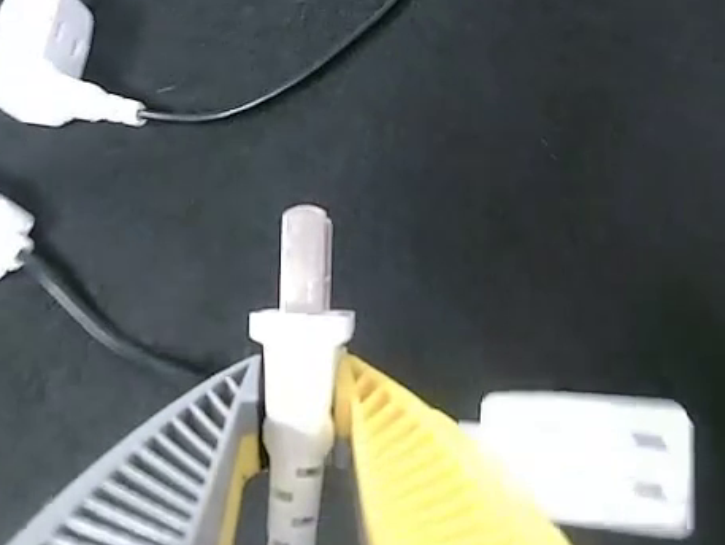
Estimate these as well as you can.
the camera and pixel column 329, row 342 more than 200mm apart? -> no
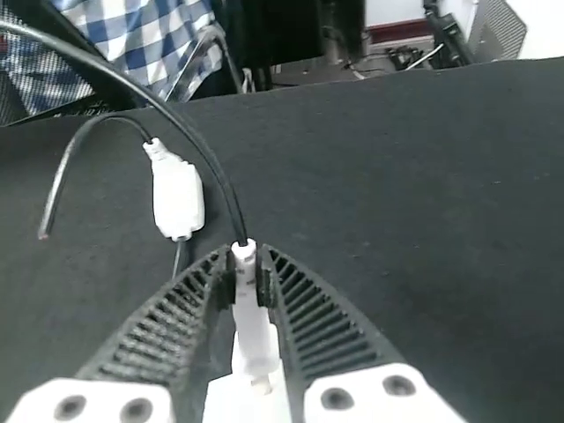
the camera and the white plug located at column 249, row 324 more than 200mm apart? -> no
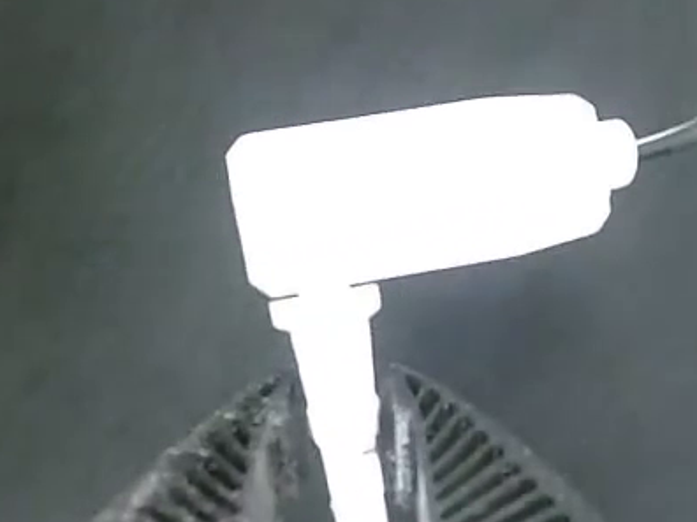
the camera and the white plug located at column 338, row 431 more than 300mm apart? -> no
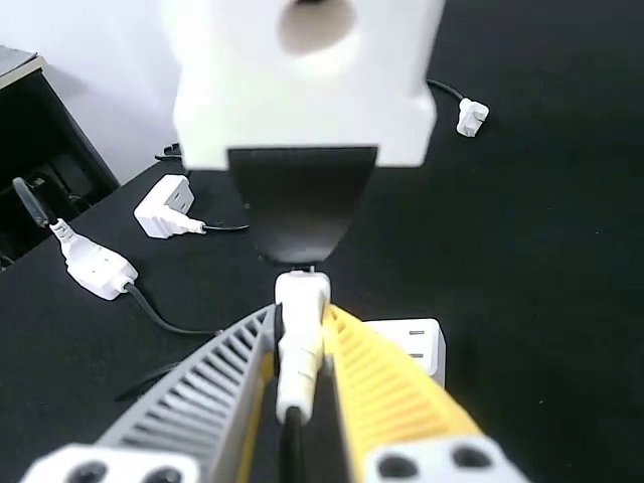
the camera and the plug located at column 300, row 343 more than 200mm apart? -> no
